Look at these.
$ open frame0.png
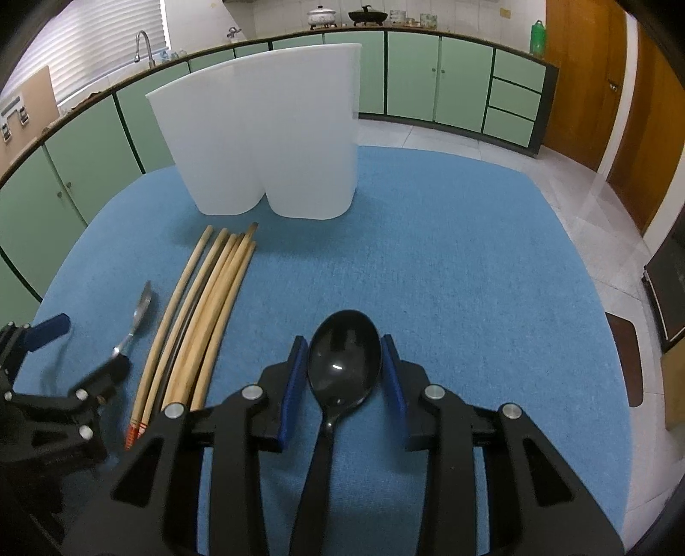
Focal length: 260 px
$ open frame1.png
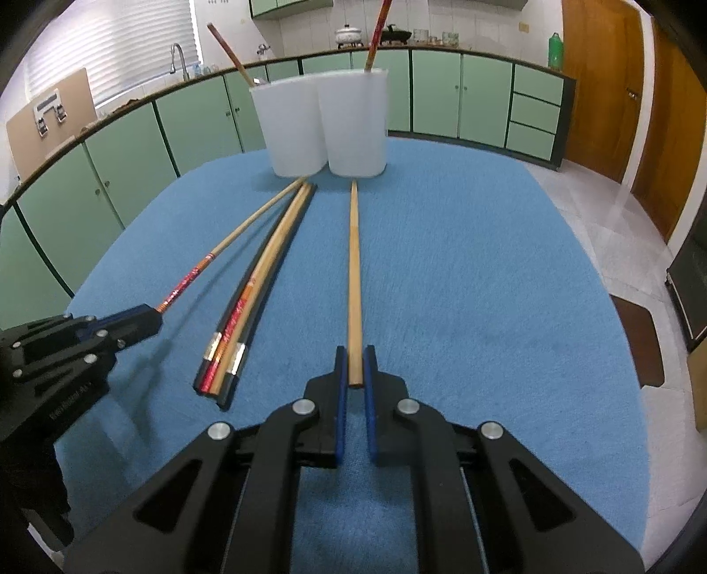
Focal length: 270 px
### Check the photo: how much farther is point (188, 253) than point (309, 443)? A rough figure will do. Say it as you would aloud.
One hundred sixty-two millimetres

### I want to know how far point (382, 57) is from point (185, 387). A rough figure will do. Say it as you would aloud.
Two thousand one hundred ninety millimetres

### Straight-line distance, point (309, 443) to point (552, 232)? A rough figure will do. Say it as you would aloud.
Two hundred sixty-eight millimetres

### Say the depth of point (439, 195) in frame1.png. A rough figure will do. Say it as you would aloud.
Two hundred fifty-five millimetres

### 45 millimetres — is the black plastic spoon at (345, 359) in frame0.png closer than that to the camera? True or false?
False

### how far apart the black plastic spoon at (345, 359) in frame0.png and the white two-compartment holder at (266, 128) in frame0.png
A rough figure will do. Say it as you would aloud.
One hundred thirty-nine millimetres

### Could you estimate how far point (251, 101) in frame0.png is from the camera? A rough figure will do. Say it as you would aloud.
One hundred twenty-one millimetres

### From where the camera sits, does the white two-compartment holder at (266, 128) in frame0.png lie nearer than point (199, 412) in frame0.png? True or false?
False

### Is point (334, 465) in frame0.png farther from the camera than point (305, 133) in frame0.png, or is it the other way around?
Point (305, 133) in frame0.png

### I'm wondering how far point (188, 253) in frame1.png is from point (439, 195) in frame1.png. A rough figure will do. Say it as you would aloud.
Two hundred fifty-seven millimetres

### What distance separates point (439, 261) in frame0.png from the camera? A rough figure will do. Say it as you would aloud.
One hundred fifty-eight millimetres

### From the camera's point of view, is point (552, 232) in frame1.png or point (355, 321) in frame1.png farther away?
Point (552, 232) in frame1.png

